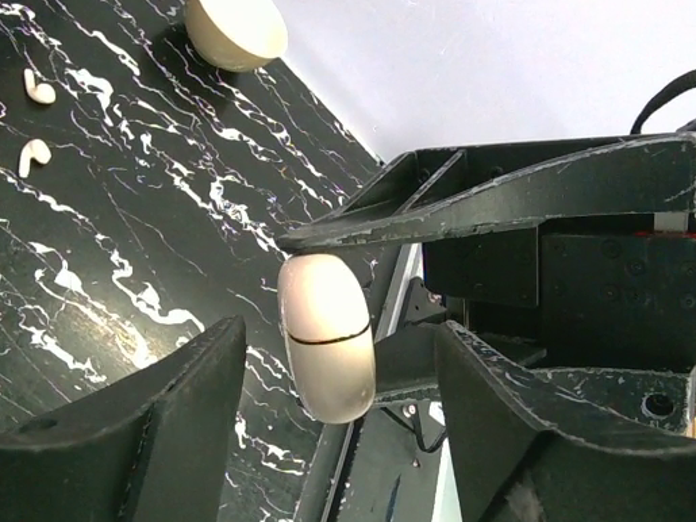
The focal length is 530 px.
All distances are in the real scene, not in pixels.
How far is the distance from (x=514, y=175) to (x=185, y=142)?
1.371ft

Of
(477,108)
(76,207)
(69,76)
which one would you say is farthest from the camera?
(477,108)

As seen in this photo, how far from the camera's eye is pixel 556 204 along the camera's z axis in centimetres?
15.8

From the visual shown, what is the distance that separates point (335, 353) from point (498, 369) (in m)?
0.04

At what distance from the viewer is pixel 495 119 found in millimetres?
747

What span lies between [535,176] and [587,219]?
3.6 cm

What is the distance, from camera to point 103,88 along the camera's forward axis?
0.47 m

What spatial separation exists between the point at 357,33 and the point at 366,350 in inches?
25.33

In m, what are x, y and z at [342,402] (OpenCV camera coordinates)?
(-0.001, 0.037, 0.139)

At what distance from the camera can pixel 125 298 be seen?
403 mm

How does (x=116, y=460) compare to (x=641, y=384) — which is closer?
(x=116, y=460)

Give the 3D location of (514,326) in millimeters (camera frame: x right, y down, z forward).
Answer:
(65, 26, 207)

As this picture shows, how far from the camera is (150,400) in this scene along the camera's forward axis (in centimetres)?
8.6

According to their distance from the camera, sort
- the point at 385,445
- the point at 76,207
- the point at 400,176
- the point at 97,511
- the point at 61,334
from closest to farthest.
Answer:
the point at 97,511 → the point at 400,176 → the point at 61,334 → the point at 76,207 → the point at 385,445

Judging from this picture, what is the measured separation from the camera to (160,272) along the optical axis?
17.07 inches

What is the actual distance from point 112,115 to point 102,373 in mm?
230

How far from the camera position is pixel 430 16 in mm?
664

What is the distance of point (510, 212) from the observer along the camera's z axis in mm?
159

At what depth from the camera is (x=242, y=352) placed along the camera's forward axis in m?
0.15

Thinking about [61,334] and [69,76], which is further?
[69,76]

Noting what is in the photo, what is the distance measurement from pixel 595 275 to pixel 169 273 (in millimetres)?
351

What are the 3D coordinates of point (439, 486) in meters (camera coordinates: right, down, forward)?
(0.100, 0.244, 0.567)

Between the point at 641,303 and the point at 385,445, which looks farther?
the point at 385,445
